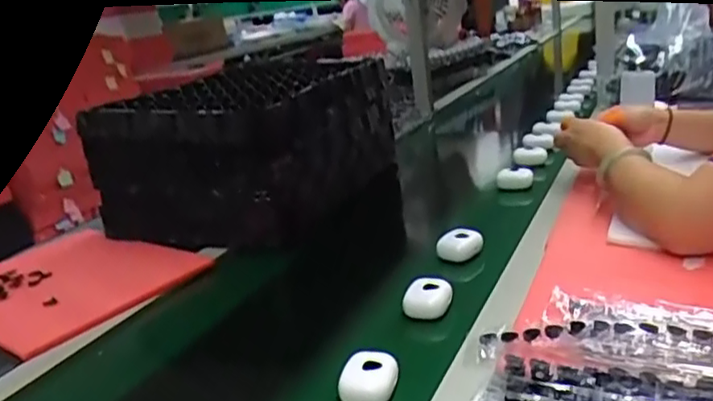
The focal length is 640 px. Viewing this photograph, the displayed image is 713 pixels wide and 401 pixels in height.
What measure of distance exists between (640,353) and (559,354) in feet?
0.212

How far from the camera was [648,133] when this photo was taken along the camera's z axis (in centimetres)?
99.0

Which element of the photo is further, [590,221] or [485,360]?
[590,221]

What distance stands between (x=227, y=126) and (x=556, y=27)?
1.541 metres

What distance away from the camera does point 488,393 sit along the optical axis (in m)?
0.473

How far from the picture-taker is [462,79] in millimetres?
1804

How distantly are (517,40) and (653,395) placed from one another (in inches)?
70.39

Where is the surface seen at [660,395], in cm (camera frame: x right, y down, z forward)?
(20.5, 13.2, 43.3)

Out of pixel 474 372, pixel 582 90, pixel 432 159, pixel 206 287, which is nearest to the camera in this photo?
pixel 474 372

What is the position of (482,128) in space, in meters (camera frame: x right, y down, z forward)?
(0.384, -0.220, 1.957)

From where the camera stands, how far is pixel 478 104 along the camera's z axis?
5.946 ft

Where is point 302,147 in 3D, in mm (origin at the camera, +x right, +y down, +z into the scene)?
(-75, -73, 889)

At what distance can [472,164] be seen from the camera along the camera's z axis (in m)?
2.088

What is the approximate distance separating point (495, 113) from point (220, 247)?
4.199ft

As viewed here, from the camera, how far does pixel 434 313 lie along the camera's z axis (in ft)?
2.151

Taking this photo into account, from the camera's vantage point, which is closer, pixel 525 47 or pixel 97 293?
pixel 97 293

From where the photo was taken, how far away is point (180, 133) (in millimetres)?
868

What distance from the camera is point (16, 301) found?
82.2 cm

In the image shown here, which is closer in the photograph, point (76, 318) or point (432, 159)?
point (76, 318)

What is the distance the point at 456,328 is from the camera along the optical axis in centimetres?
68.0

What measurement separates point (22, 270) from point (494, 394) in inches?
28.29

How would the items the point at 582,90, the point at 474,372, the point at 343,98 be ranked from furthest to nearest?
the point at 582,90 > the point at 343,98 > the point at 474,372

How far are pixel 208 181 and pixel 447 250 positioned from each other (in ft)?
1.111
